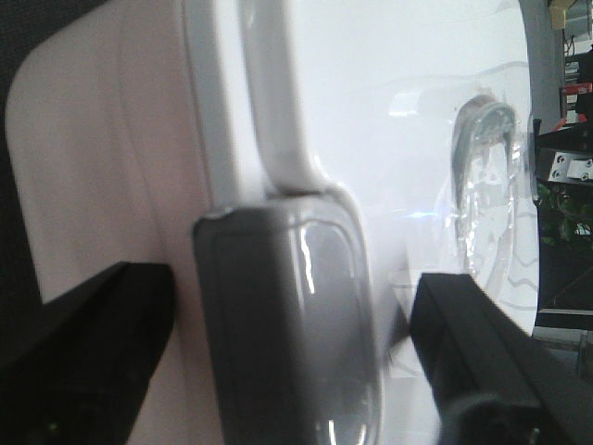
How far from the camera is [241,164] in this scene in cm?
8.7

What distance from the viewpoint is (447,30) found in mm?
161

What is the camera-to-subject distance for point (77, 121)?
0.11m

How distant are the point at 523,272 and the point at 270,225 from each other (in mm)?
246

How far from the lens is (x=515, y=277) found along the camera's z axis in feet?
0.85

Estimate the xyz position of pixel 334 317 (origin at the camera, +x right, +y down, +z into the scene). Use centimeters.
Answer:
(0.9, 2.2, 8.7)

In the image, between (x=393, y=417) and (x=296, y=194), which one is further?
(x=393, y=417)

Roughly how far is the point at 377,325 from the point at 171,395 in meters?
0.05

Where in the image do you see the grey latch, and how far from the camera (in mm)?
(288, 307), 78 mm

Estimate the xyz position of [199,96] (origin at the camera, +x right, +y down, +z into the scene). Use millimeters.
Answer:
(-16, -19, 84)

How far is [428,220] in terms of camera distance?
0.15 m

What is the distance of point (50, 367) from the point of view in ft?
0.25

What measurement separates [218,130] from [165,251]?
0.03 m

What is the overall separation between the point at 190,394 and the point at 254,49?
76 millimetres

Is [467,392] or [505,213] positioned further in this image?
[505,213]

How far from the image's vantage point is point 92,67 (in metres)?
0.10

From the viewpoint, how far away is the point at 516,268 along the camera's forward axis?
10.20 inches
